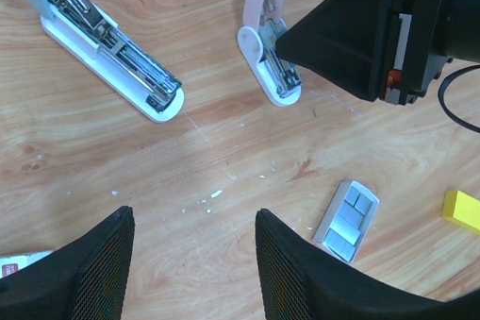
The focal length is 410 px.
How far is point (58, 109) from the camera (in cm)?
25.8
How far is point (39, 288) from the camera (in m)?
0.07
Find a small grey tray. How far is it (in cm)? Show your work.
Location: (348, 220)
Endpoints: (327, 210), (366, 230)
Apparent span = sqrt((366 - 327)^2 + (230 - 210)^2) = 44 px
Actual span ≈ 3.4 cm
Depth = focal length * actual span / apparent span = 410 * 3.4 / 44 = 31.7 cm
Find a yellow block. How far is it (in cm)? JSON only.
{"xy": [470, 212], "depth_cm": 34.6}
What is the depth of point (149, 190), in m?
0.27
